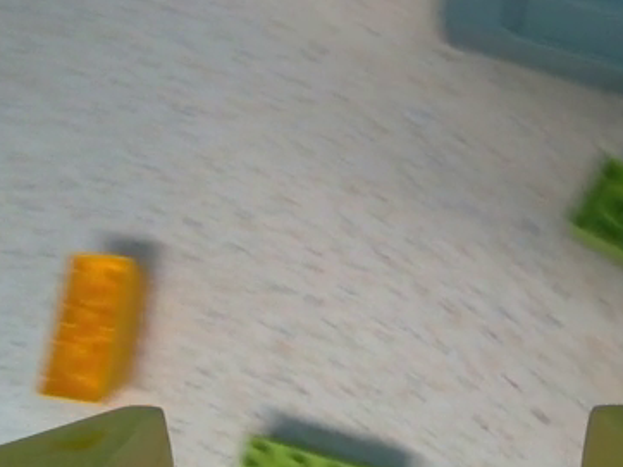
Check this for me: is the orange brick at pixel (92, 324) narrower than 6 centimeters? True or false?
true
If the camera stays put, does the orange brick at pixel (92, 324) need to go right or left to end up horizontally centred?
right
